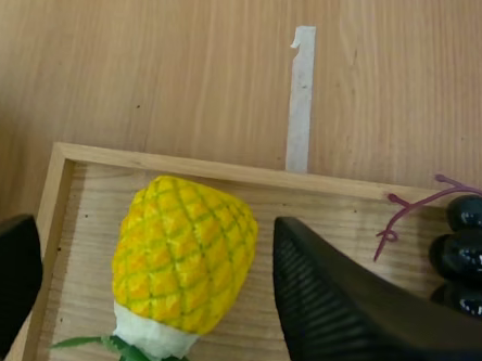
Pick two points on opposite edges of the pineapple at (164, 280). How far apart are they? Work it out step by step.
Physical span ~ 5.2 cm
Endpoints: (113, 256), (227, 311)
Apparent span = sqrt((227 - 113)**2 + (311 - 256)**2) = 127 px
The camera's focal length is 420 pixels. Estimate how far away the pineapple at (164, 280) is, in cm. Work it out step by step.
Distance from the camera = focal length * physical span / apparent span = 420 * 5.2 / 127 = 17.2 cm
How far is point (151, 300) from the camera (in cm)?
16.2
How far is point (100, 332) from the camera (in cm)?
21.2
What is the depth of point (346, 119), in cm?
23.8
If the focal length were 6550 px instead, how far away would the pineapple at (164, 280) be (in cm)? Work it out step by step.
Distance from the camera = focal length * physical span / apparent span = 6550 * 5.2 / 127 = 268.2 cm
